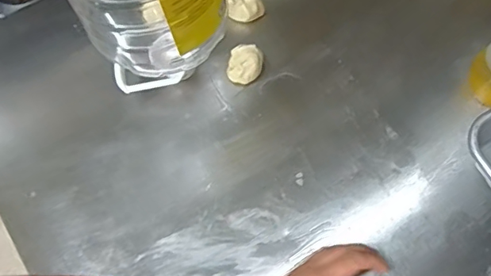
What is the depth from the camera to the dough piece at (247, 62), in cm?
63.0
